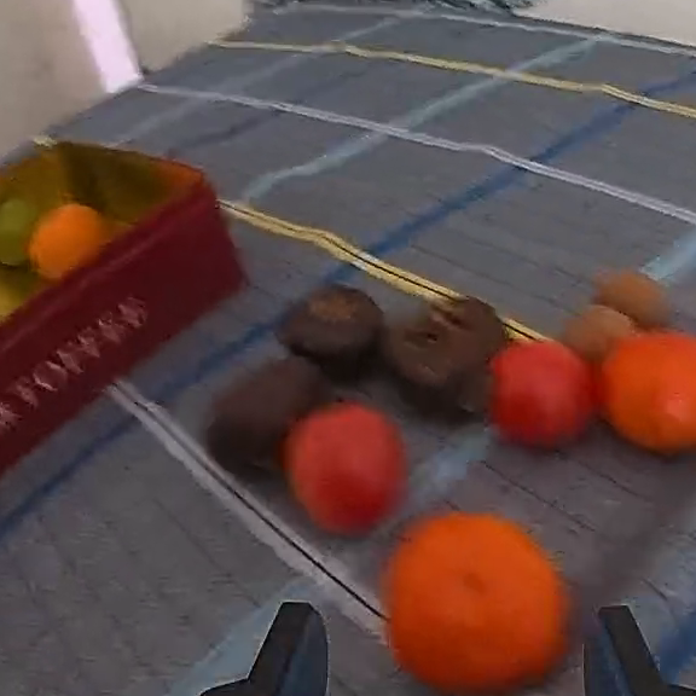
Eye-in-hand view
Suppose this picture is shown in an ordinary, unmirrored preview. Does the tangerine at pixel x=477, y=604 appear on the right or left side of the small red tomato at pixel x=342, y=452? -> right
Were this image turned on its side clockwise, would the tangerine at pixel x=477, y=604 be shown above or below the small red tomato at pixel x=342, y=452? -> below
